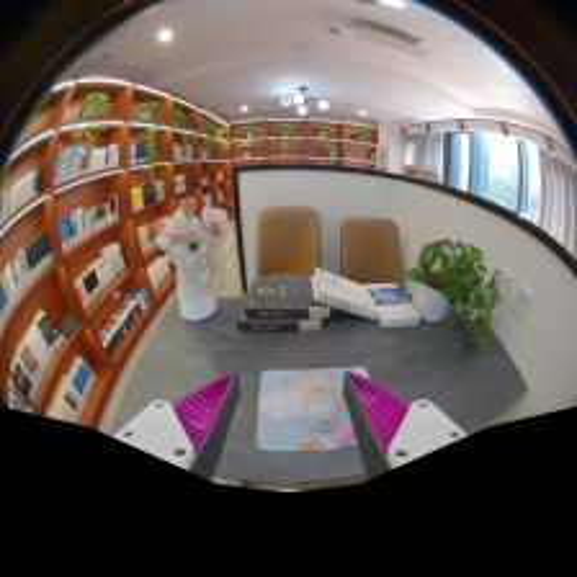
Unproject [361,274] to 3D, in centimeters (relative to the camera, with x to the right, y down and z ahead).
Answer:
(42.0, -7.8, 125.6)

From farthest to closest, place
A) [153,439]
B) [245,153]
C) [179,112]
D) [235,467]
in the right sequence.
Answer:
[245,153] → [179,112] → [235,467] → [153,439]

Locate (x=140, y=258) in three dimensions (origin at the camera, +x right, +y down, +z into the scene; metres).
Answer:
(-1.286, -0.250, 1.629)

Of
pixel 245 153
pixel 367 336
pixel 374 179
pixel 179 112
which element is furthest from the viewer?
pixel 245 153

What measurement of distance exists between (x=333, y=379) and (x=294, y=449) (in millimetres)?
192

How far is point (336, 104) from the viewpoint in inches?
107.48

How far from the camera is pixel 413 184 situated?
1.129 m

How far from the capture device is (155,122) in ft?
4.616

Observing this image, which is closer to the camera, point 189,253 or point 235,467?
point 235,467

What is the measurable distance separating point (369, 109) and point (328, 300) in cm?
392.4

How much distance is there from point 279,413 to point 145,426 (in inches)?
15.52

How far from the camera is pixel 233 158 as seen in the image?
4107mm

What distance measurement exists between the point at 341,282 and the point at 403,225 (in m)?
0.955

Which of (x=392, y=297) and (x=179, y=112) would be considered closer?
(x=392, y=297)

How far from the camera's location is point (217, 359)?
0.537 metres

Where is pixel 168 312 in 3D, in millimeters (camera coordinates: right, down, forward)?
(-416, 87, 698)

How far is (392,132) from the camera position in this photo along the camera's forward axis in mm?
3461

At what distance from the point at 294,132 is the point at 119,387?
490.5cm

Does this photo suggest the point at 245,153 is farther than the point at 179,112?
Yes

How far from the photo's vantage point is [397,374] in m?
0.481

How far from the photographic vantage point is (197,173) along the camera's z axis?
2.733 m

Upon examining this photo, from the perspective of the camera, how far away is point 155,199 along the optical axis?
1.929 meters

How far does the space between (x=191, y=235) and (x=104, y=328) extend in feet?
5.275
